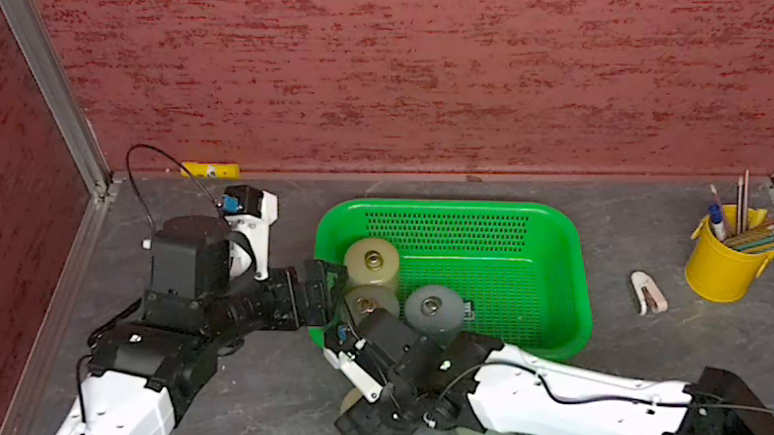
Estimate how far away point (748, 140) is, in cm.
121.7
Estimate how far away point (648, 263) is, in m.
1.132
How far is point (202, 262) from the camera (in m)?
0.610
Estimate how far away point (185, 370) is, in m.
0.567
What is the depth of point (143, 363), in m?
0.555
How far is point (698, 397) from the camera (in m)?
0.517
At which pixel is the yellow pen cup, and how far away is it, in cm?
(726, 268), 103.1 cm
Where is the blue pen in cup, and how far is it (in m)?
(716, 215), 1.032 m
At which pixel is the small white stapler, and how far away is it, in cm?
(642, 283), 107.2 cm
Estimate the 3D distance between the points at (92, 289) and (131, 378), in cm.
62.6
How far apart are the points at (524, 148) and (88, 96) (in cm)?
71.4
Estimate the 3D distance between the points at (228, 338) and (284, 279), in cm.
7.9
